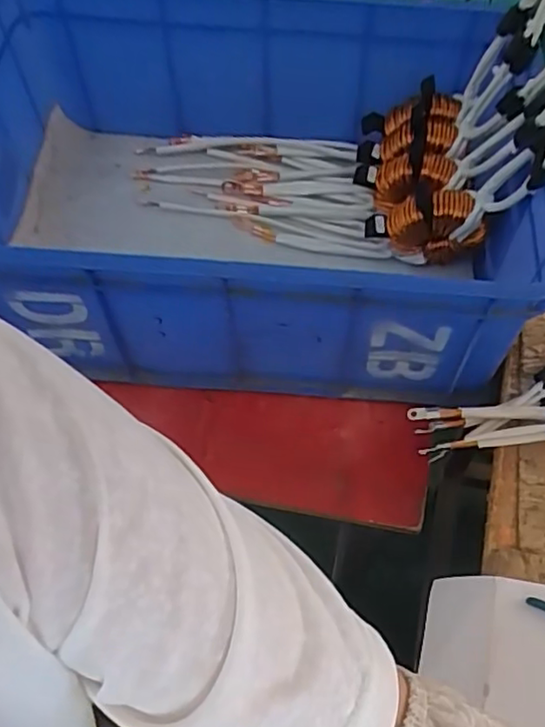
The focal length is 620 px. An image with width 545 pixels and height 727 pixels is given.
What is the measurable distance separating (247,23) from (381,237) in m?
0.299

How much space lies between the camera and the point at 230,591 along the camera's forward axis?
18.5 cm

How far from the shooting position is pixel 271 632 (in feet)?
0.614

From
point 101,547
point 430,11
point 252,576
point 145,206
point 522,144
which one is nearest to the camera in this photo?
point 101,547

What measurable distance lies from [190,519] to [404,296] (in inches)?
16.67

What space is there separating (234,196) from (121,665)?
30.23 inches

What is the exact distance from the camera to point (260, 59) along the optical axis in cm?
88.1

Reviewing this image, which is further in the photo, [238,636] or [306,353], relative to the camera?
[306,353]

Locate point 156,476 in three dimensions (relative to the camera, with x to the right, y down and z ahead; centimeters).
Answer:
(-3.4, 3.5, 18.3)

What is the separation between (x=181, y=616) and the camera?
174 millimetres

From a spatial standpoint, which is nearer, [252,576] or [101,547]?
[101,547]

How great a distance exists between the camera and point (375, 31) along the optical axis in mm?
794

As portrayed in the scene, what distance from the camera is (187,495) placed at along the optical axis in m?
0.189

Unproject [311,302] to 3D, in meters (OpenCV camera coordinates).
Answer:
(0.038, -0.052, 0.598)

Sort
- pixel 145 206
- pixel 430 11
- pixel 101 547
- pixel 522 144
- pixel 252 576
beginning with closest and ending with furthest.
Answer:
pixel 101 547, pixel 252 576, pixel 522 144, pixel 430 11, pixel 145 206

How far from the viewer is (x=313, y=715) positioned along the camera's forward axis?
0.600 ft

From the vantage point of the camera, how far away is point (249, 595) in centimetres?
18.7

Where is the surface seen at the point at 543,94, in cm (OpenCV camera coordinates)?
(26.5, -25.3, 64.2)

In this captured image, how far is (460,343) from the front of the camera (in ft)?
2.060

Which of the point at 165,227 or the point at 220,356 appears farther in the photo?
the point at 165,227

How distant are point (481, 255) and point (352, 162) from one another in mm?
237

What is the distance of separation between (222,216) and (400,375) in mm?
332

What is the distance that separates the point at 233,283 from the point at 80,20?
1.556 ft
